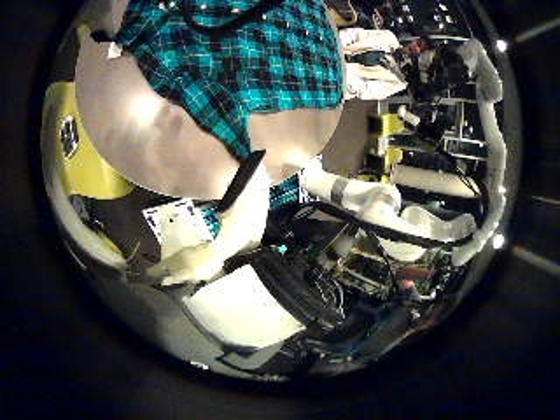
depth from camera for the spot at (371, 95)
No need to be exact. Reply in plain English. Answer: About 30 in from the camera.
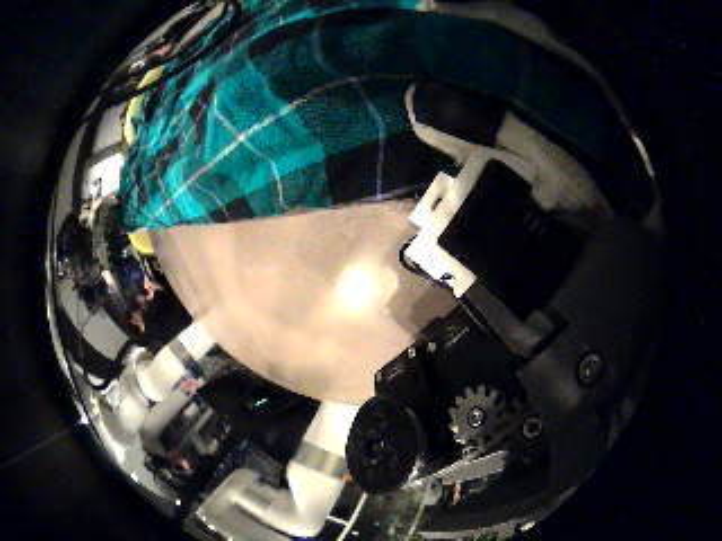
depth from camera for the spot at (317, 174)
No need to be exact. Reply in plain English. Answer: About 3 in from the camera.
